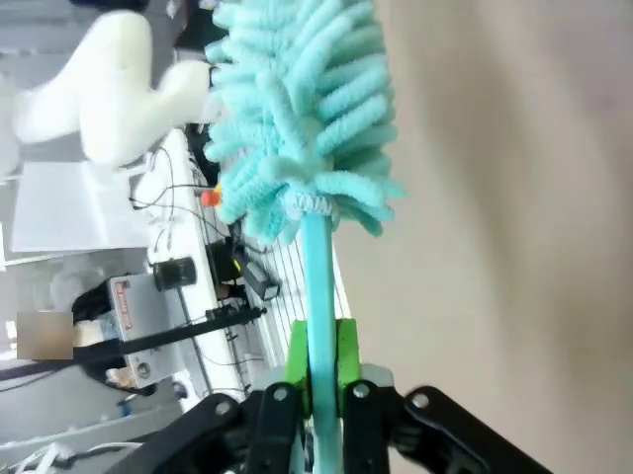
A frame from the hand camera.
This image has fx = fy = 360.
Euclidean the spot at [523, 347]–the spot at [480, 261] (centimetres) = 9.1
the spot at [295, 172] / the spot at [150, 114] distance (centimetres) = 47.6
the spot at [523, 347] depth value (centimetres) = 28.0
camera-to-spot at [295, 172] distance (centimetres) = 11.1
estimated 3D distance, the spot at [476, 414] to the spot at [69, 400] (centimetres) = 215.4
